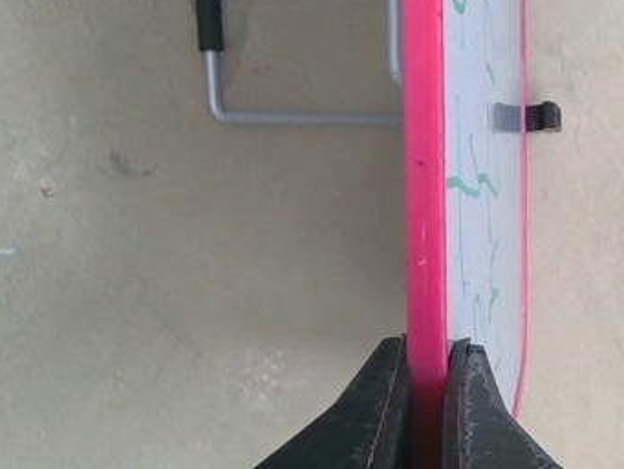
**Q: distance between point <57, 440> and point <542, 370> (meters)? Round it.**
They're about 0.24 meters apart.

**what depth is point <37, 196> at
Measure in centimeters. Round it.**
The camera is 32 centimeters from point <37, 196>.

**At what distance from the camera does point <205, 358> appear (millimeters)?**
350 millimeters, roughly.

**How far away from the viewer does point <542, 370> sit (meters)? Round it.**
About 0.42 meters.

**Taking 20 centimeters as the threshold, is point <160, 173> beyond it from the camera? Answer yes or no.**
yes

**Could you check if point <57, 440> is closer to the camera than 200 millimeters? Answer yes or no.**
no

